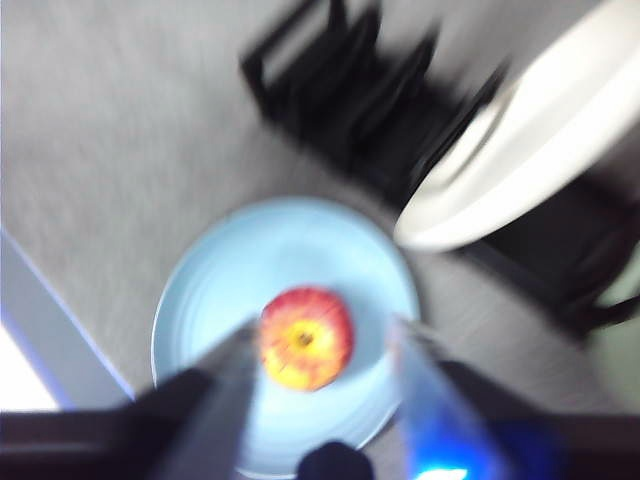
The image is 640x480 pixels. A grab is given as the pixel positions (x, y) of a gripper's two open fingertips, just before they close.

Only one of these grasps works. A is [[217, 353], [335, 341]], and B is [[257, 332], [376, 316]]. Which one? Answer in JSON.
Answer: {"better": "B", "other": "finger_hits_object"}

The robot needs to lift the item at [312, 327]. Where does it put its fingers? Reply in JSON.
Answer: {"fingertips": [[264, 343], [371, 336]]}

